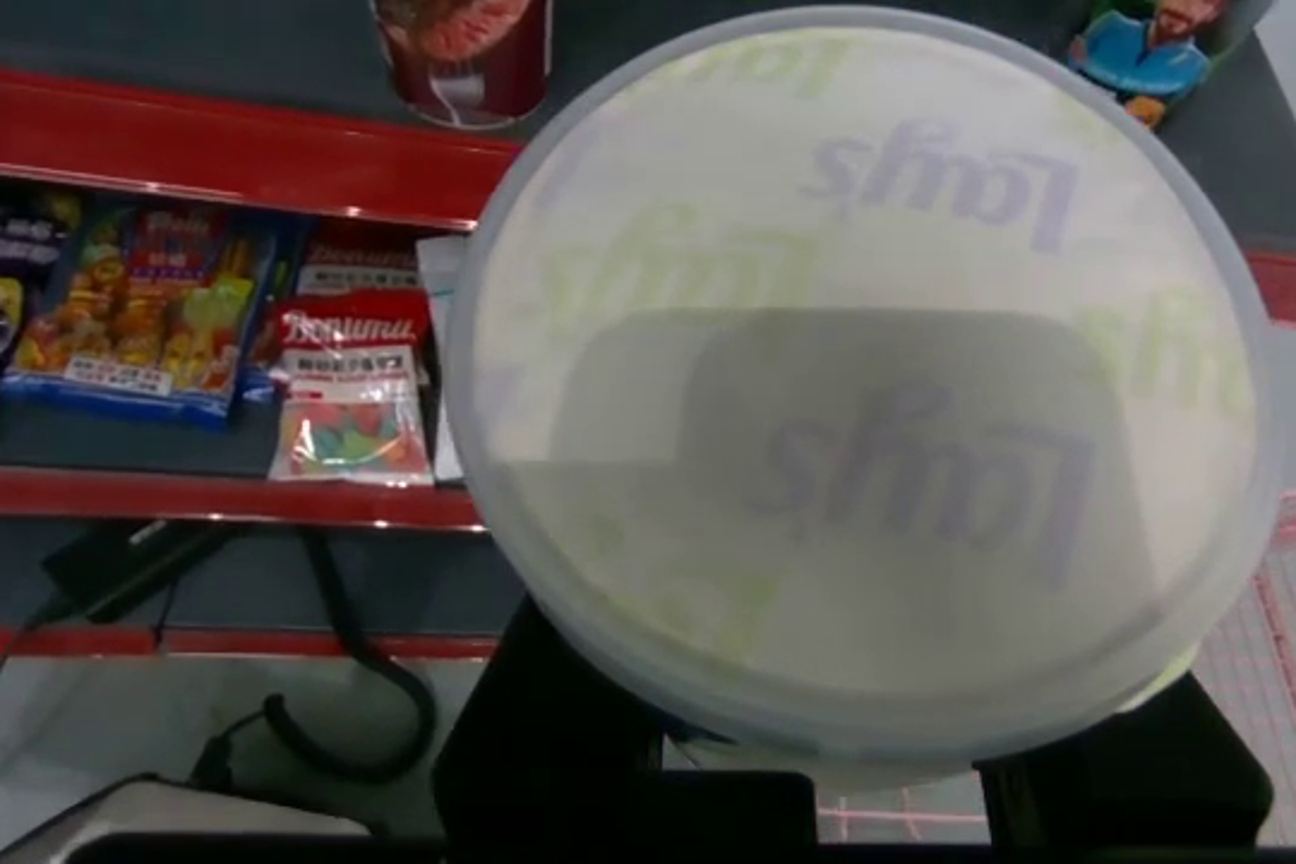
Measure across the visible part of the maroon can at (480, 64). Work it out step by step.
True size ≈ 5.7 cm
Endpoints: (390, 64), (548, 64)
Size in pixels = 548 − 390 = 158 px
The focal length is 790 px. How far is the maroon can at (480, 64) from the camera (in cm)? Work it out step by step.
Distance = focal length × true size / size in pixels = 790 × 5.7 / 158 = 28.5 cm
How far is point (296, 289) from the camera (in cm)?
70.6
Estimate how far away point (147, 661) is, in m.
0.980
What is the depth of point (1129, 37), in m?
0.323
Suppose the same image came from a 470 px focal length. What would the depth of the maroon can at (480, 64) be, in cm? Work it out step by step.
Distance = focal length × true size / size in pixels = 470 × 5.7 / 158 = 17.0 cm
